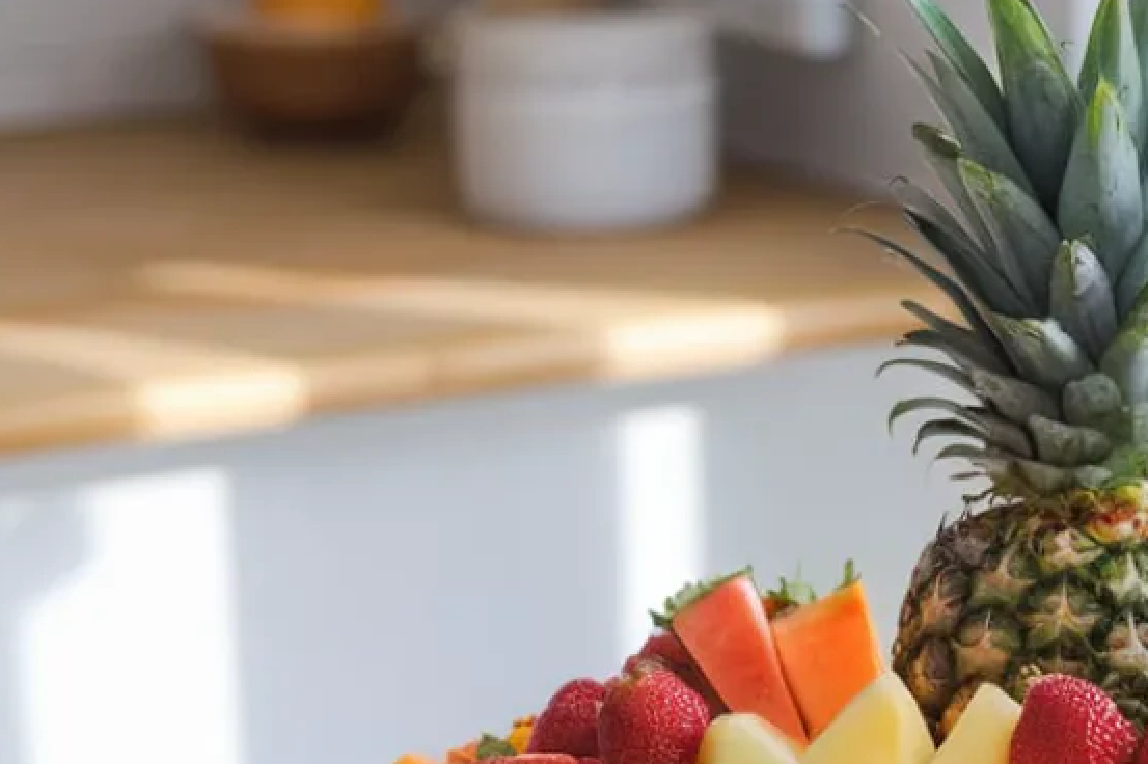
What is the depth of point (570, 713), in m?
1.644
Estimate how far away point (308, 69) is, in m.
2.673
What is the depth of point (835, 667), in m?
1.675
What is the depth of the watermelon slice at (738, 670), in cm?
167.0
